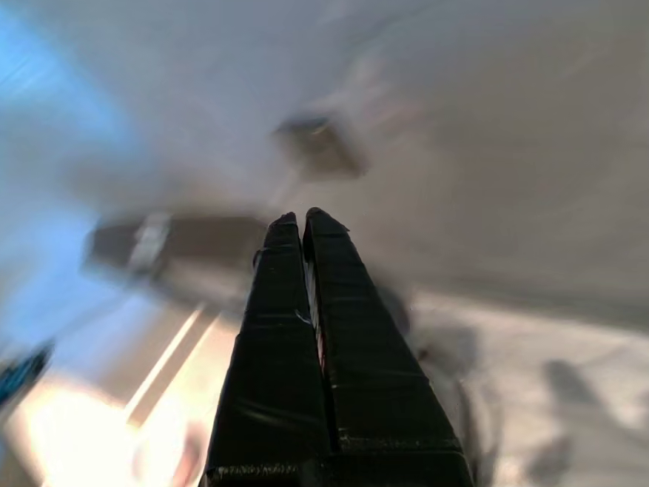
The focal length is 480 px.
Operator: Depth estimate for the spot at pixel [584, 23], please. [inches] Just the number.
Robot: 12.9
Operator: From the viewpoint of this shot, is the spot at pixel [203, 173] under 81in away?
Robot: Yes
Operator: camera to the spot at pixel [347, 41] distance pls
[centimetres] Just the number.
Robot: 43.5
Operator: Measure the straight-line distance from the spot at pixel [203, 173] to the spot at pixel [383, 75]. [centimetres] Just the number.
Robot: 46.7
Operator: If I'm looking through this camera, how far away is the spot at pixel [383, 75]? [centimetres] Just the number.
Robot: 44.5
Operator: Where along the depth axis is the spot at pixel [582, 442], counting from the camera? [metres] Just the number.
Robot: 0.501
